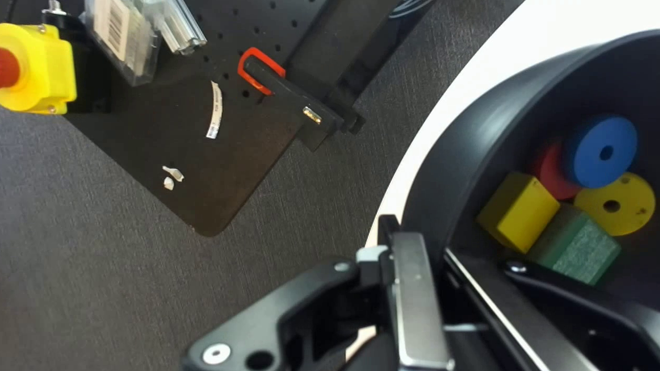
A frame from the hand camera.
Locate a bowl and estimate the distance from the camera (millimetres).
x=468, y=148, 128 millimeters

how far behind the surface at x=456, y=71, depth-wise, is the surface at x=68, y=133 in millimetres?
332 millimeters.

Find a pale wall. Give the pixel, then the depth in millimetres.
The camera can't see the pale wall from here.

